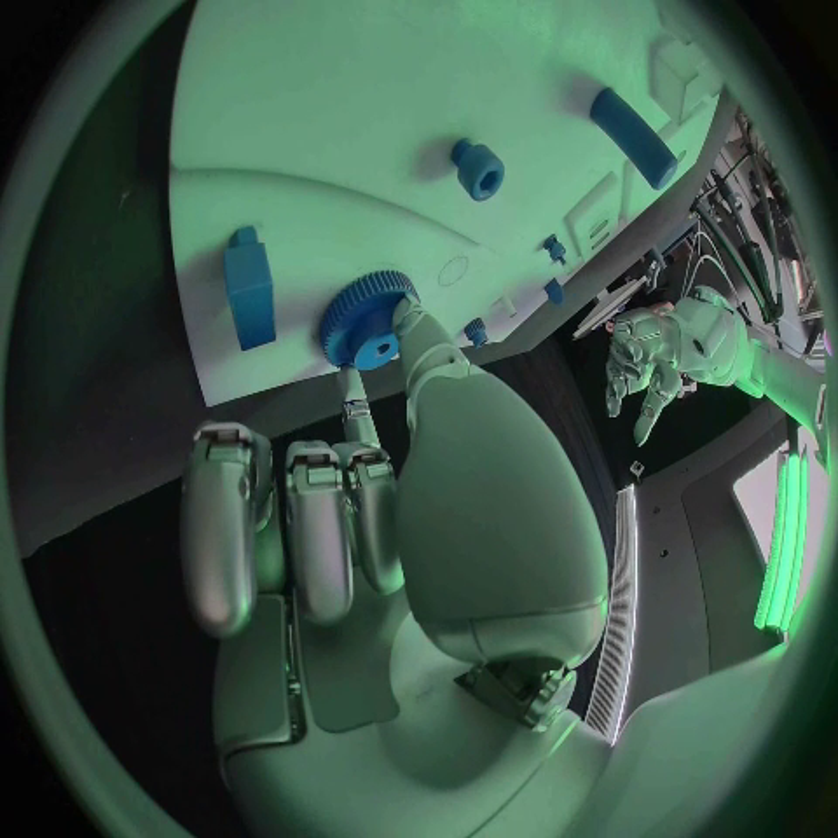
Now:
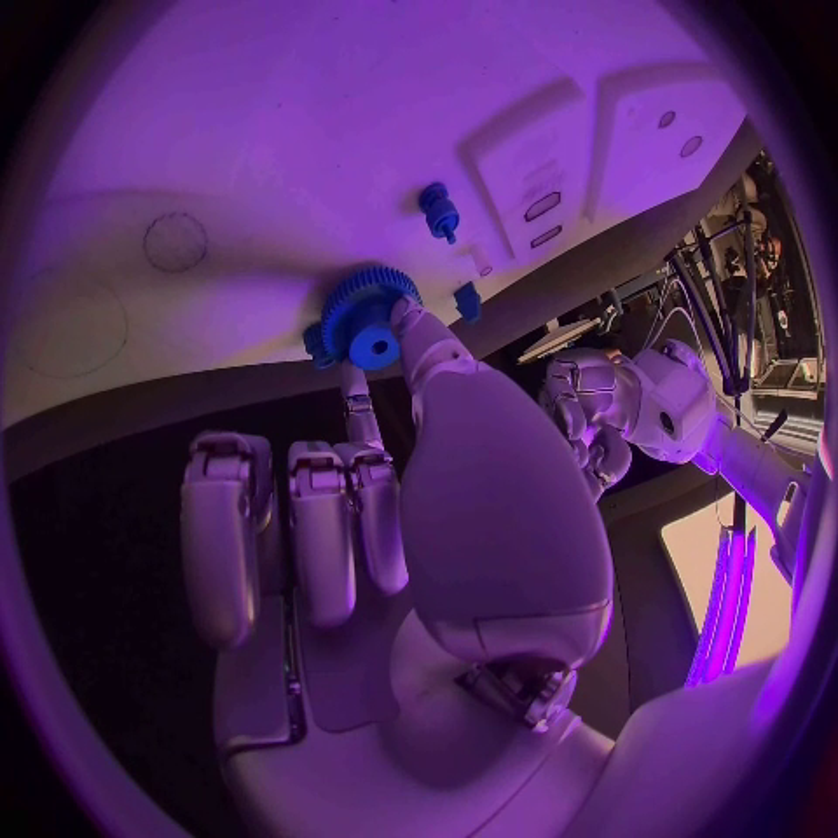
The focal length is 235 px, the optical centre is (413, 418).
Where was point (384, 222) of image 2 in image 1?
[528, 256]
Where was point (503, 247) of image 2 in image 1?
[575, 252]
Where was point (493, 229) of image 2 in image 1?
[571, 246]
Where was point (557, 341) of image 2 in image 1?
[609, 309]
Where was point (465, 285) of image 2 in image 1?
[552, 281]
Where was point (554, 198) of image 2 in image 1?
[604, 222]
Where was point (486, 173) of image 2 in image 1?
[575, 226]
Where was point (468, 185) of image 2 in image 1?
[564, 230]
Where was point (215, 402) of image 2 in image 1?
[379, 391]
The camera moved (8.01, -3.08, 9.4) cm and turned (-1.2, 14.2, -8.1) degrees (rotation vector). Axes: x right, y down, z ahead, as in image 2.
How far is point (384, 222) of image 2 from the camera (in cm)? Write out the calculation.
Same point in image 1: (528, 256)
Lens distortion: too large to triangulate
Depth ≈ 9.2 cm
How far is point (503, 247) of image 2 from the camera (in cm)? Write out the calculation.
Same point in image 1: (575, 252)
Lens distortion: too large to triangulate
Depth ≈ 14.3 cm
